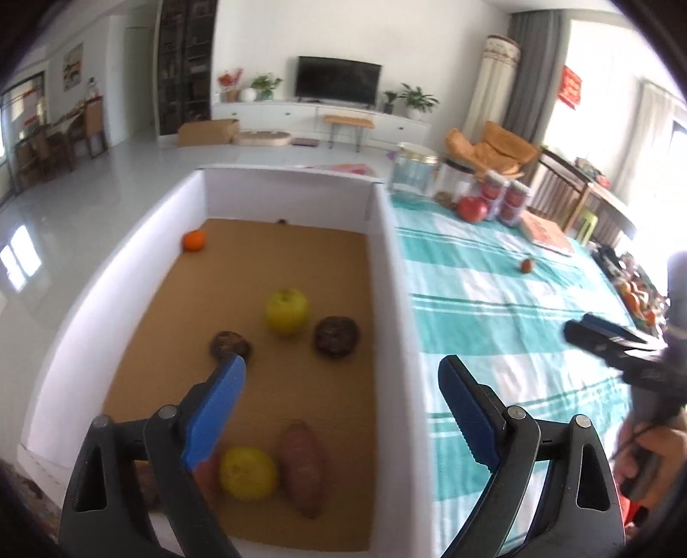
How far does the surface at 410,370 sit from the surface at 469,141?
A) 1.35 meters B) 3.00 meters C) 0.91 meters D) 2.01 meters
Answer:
B)
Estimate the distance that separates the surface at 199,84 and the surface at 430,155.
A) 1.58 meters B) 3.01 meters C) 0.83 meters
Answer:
B)
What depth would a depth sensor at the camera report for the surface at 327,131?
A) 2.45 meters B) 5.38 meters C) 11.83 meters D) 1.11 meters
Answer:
A)
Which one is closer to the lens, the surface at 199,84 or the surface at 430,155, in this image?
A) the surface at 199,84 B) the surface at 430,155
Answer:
B)
